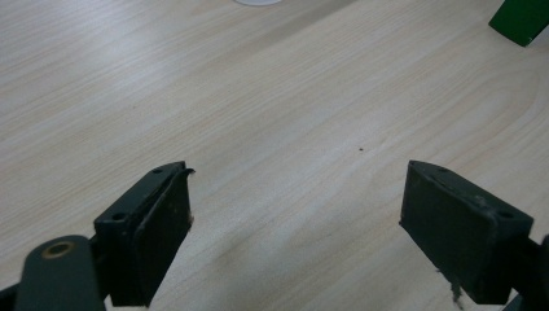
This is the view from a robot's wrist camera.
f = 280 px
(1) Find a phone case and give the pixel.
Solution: I can't tell, because I don't see any phone case.
(2) please estimate depth for the surface at (414, 157)
Reply in plain English.
Solution: From the viewpoint of this photo, the surface at (414, 157) is 5.7 inches away.
(3) Locate the box with one point.
Solution: (522, 20)
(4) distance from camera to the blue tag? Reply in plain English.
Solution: There isn't a blue tag in this view.
